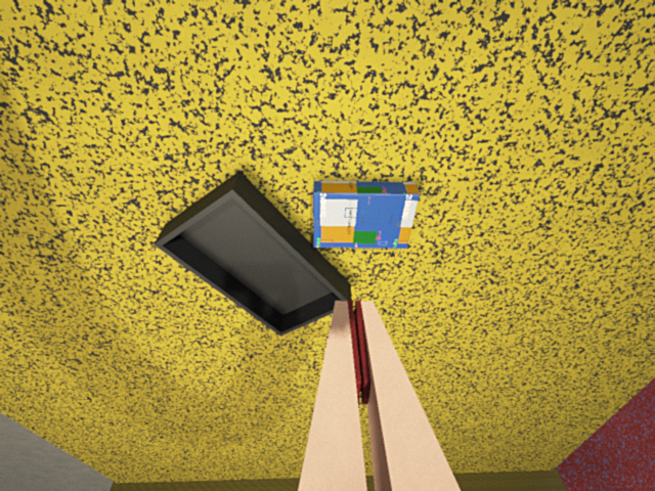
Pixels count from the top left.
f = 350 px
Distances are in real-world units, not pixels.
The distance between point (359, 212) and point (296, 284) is 5.4 inches.
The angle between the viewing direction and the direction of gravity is 41 degrees.
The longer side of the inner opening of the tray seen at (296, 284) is 7.0 inches.
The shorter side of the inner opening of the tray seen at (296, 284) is 3.8 inches.
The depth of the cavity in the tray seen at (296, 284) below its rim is 1.1 inches.
